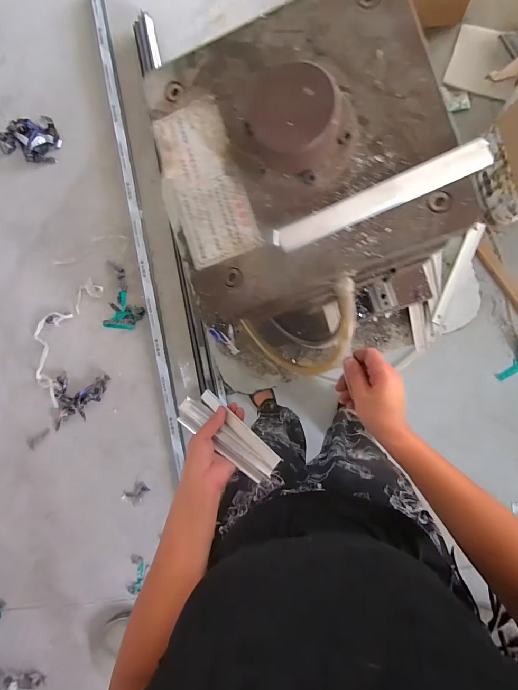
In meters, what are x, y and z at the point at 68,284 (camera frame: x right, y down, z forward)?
(-0.906, -0.289, 1.621)

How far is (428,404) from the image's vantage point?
1410 millimetres

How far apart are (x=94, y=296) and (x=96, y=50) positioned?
109.6 centimetres

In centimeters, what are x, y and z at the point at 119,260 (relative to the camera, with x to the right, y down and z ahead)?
(-66.5, -40.1, 161.6)

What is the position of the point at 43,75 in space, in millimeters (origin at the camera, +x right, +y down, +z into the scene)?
(-961, -1199, 1514)

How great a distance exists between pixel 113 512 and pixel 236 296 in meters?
1.685

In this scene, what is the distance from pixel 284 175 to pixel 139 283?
140.3 cm

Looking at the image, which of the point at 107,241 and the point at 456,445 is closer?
the point at 456,445

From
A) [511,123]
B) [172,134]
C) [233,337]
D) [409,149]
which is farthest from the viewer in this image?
[511,123]

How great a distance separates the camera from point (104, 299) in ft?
5.259

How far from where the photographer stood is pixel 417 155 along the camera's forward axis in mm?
256

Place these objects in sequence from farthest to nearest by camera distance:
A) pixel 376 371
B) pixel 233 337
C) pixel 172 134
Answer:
pixel 233 337
pixel 376 371
pixel 172 134

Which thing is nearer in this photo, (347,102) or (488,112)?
(347,102)

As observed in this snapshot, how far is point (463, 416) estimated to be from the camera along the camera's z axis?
1343 millimetres

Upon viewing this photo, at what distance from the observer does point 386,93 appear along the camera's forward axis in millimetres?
262

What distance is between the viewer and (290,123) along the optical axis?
231 millimetres

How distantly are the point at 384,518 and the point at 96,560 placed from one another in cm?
170.1

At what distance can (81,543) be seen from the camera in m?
1.643

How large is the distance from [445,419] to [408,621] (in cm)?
130.9

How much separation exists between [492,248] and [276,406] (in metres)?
1.030

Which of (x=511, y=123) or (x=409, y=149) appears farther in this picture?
(x=511, y=123)

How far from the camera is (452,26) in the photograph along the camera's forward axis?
1.270 m

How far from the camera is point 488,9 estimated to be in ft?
4.119
